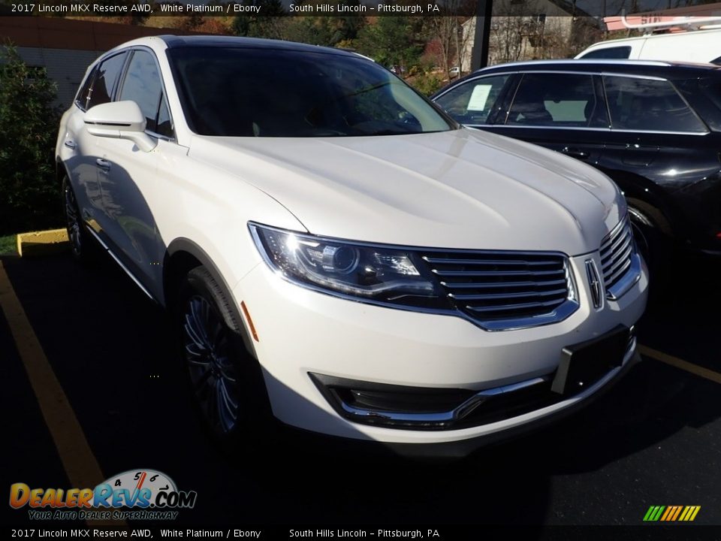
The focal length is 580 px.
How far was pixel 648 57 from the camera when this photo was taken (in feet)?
24.8

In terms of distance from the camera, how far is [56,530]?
210cm

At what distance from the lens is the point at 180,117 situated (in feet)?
8.89

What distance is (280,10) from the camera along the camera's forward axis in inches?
1446

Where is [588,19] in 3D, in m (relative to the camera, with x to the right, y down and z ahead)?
(6.56, -7.21, 16.75)

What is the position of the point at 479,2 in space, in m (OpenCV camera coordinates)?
(1.62, -3.64, 7.90)

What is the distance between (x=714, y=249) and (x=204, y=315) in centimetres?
308

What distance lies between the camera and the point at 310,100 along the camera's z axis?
3.14 m

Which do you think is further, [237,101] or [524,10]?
[524,10]

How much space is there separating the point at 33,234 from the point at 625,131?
504 centimetres

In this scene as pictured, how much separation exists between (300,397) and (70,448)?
1.30m

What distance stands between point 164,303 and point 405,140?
1.43 m

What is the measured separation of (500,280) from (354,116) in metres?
1.59

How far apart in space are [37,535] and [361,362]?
1365mm

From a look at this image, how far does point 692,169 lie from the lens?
354 centimetres

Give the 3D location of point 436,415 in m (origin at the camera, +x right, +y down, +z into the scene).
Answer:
(0.25, 0.48, 1.91)

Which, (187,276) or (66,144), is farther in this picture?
(66,144)

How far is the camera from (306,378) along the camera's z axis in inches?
73.3

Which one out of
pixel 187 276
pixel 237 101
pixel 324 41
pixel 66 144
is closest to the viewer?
pixel 187 276

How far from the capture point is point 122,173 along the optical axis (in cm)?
312

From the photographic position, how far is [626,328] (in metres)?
2.23

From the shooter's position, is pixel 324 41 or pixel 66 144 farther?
pixel 324 41

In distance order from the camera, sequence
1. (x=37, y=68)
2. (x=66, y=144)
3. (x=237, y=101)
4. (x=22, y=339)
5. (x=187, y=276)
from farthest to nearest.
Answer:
1. (x=37, y=68)
2. (x=66, y=144)
3. (x=22, y=339)
4. (x=237, y=101)
5. (x=187, y=276)
